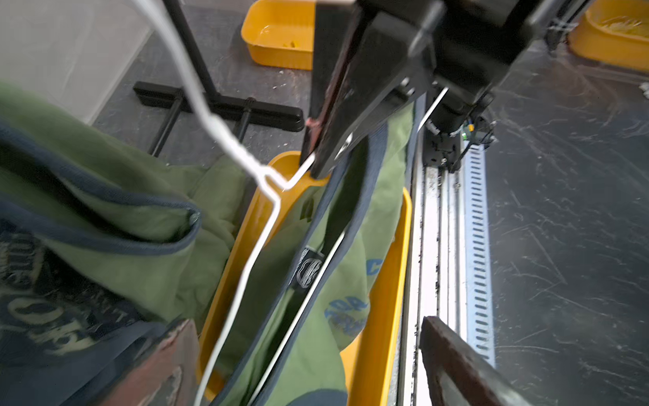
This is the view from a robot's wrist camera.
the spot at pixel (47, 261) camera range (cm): 28.3
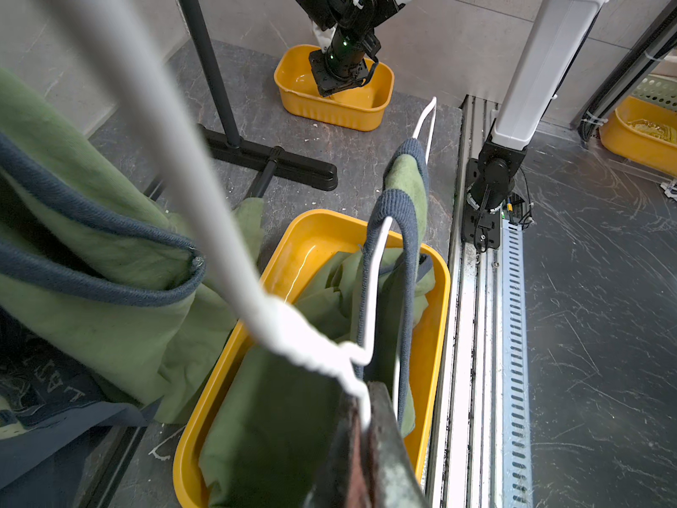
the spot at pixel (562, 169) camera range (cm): 59.3
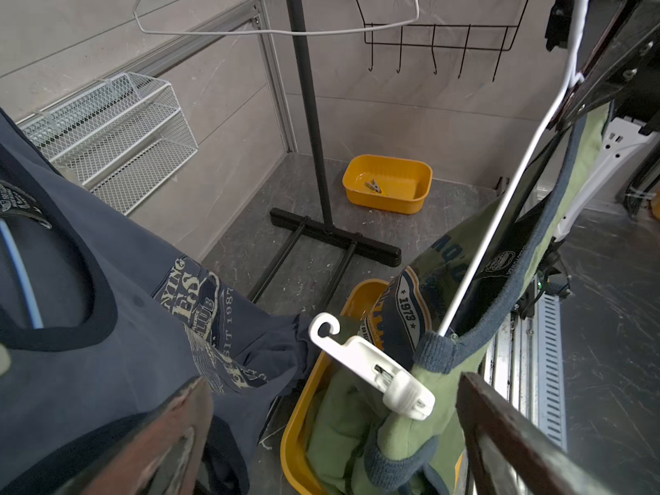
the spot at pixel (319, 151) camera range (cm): 55.8
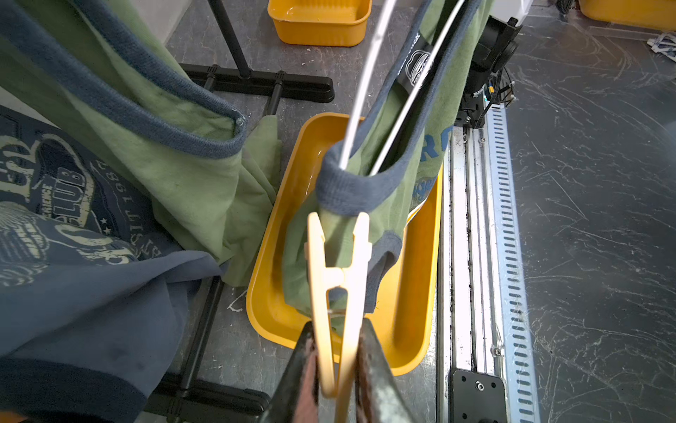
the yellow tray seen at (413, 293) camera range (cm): 35.4
